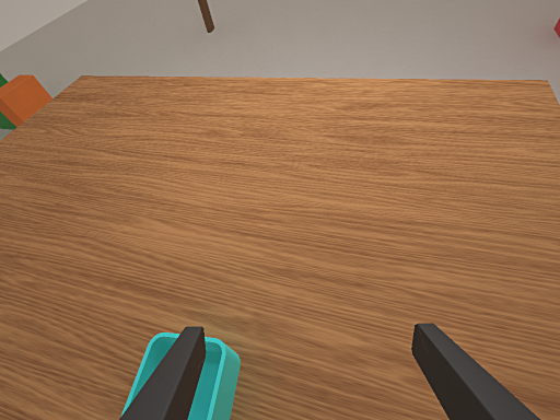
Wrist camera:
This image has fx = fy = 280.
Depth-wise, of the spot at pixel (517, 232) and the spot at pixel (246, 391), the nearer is the spot at pixel (246, 391).
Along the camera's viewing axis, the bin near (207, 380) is 37.6 centimeters out.
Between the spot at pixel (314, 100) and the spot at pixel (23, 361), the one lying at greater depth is the spot at pixel (314, 100).
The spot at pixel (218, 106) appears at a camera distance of 78.3 centimeters.
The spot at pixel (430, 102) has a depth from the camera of 66.8 centimeters.
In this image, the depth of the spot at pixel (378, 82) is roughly 74.6 centimeters.
